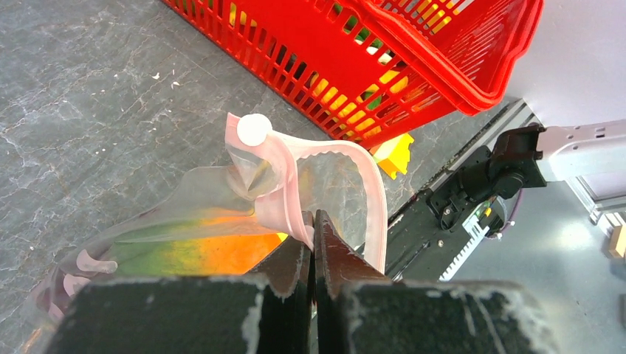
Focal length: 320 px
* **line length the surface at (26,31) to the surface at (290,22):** 31.8 cm
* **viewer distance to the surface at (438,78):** 27.7 cm
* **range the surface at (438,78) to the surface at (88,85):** 39.8 cm
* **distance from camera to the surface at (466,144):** 61.9 cm
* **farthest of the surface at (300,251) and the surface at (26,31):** the surface at (26,31)
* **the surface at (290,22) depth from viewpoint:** 33.2 cm
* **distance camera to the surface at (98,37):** 40.3 cm
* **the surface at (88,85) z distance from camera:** 38.3 cm
